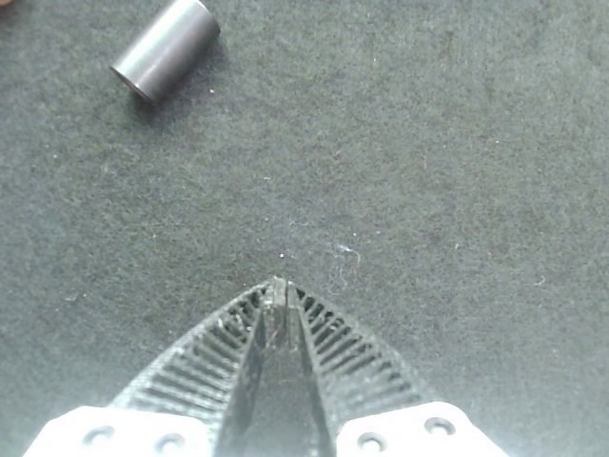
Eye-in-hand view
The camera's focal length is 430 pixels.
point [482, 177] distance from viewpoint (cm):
14.3
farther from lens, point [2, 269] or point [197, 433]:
point [2, 269]
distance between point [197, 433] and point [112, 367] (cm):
8.1
